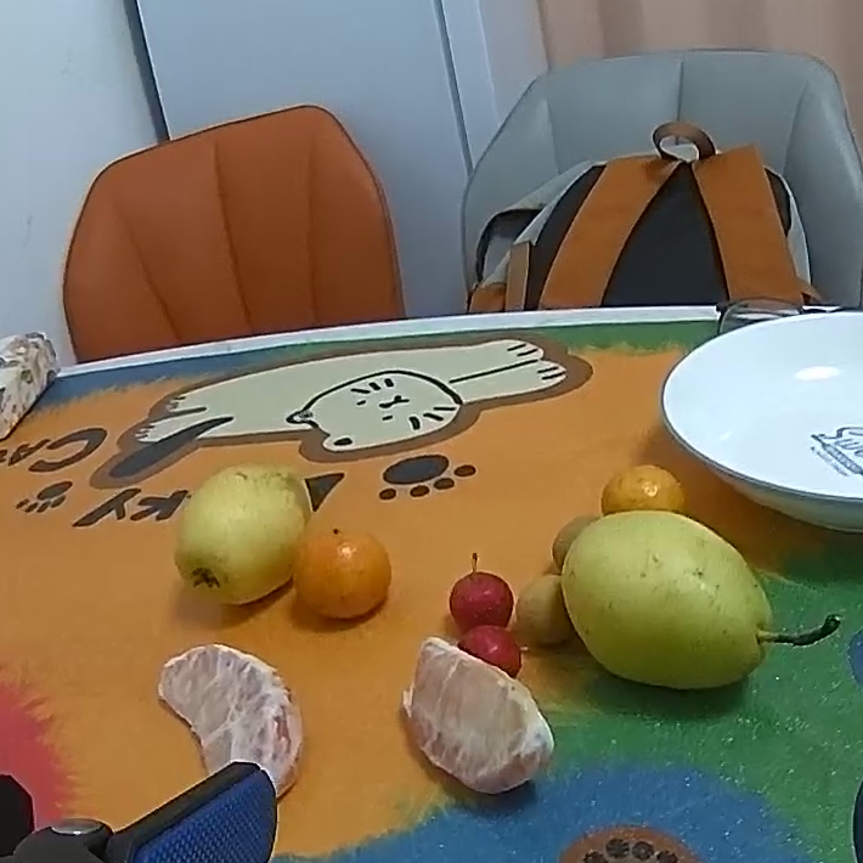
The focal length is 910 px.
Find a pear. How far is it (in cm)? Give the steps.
Pixel: (665, 598)
Edge pixels: (587, 518), (736, 684)
Span in the image = sqrt((736 - 587)^2 + (684 - 518)^2) = 223 px
Physical span ≈ 8.1 cm
Distance = focal length * physical span / span in the image = 910 * 8.1 / 223 = 33.1 cm
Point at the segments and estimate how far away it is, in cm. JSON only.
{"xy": [480, 716], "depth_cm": 29.3}
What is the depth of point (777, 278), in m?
0.809
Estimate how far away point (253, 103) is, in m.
1.177
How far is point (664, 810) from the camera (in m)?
0.288
